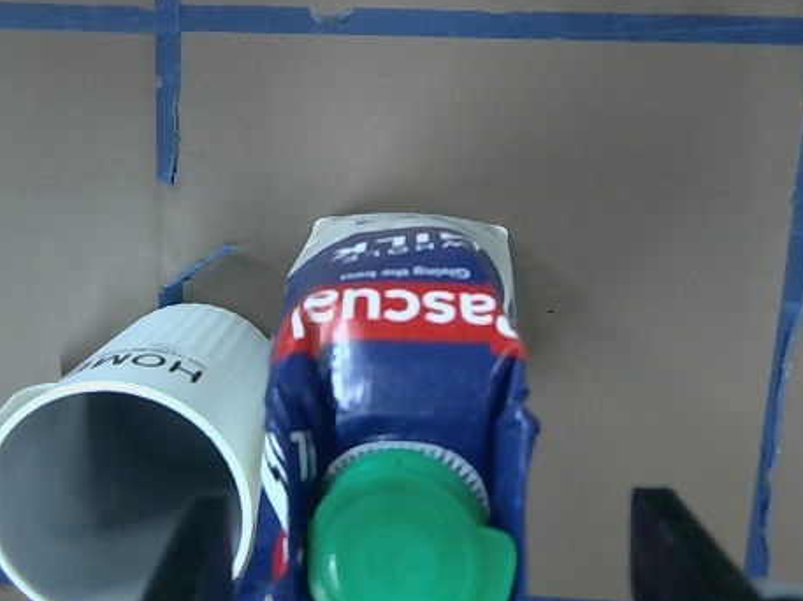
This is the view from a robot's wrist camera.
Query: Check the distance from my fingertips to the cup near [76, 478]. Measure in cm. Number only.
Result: 18.5
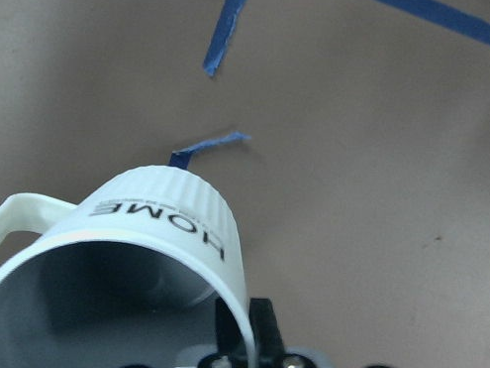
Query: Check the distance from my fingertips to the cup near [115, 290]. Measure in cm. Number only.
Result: 8.9
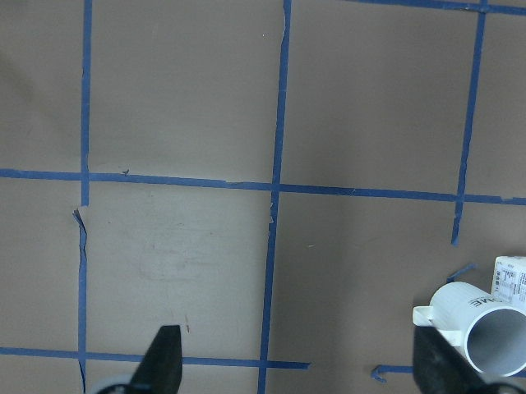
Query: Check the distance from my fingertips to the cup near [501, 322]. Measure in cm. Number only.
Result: 41.6
